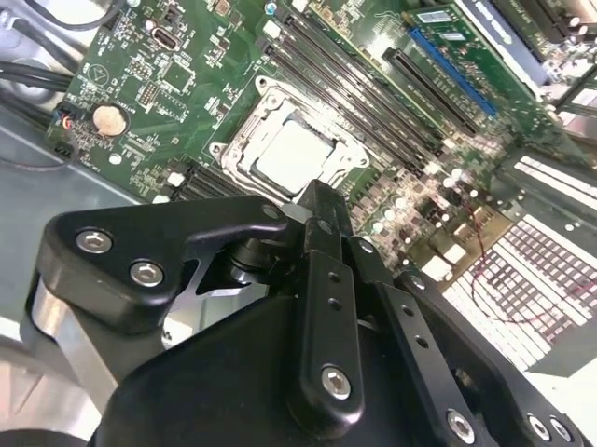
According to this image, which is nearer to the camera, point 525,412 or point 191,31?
point 525,412

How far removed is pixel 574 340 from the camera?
0.692 ft

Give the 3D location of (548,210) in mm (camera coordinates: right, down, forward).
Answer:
(181, -8, 264)

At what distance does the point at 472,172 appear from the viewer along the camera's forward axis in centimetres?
30.1

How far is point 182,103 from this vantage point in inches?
9.78

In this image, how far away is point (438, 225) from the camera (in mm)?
307

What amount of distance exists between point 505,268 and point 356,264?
0.696 feet

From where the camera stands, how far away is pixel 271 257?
4.40 inches

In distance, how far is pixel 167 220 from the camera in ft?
0.29

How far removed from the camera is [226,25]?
23.0 cm

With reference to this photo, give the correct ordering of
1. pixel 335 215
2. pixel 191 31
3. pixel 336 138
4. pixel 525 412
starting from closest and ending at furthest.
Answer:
pixel 525 412, pixel 335 215, pixel 191 31, pixel 336 138

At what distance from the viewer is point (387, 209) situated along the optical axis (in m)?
0.30

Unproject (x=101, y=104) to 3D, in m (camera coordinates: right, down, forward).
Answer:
(-0.129, -0.077, 0.240)

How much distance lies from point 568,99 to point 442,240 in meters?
0.14

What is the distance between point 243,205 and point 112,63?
0.19 meters

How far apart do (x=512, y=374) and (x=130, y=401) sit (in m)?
0.09

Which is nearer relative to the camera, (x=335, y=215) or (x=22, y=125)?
(x=335, y=215)

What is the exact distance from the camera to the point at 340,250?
11.5 centimetres

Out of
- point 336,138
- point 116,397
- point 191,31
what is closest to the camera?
point 116,397

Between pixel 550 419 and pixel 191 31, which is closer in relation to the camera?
pixel 550 419

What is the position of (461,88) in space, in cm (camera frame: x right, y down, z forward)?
(12.0, -9.8, 26.8)

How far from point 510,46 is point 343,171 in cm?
13.0

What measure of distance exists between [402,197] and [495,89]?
0.10 meters
